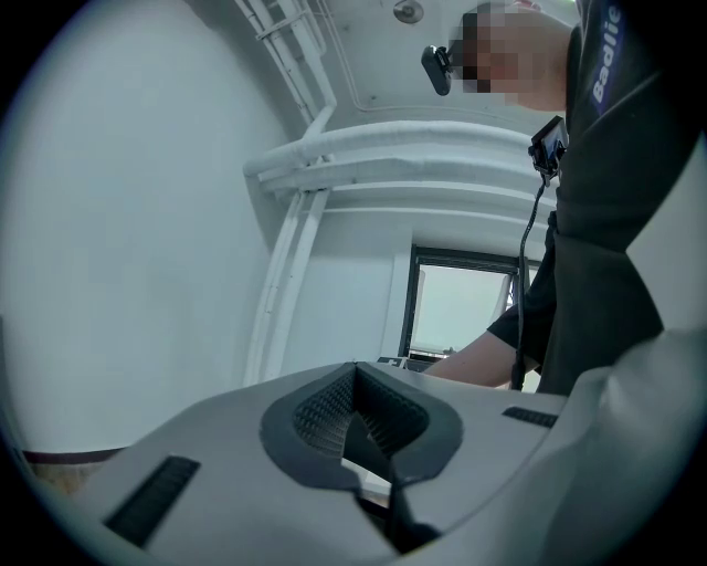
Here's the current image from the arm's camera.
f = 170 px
More than 2000 millimetres between the camera and the spot at (x=305, y=352)? Answer yes or no.
no
What is the depth value of the spot at (x=376, y=236), in millimetres? A rough figure will do.
1160 millimetres
How far is the spot at (x=465, y=287) from me, looking through this camera, in millimetres? A rough figure will do.
1298 millimetres
